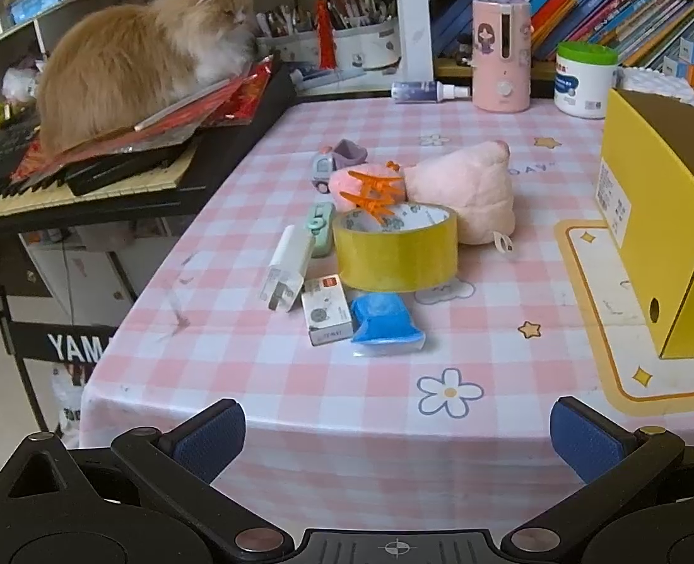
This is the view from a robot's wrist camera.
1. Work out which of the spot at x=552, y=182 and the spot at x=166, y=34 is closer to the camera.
the spot at x=552, y=182
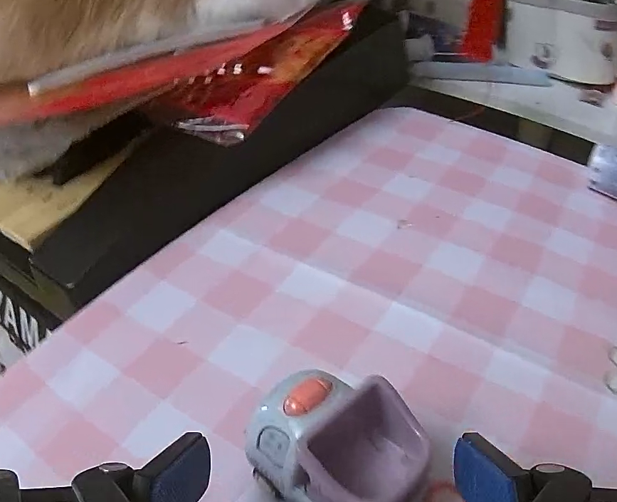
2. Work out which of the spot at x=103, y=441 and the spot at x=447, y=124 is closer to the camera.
the spot at x=103, y=441
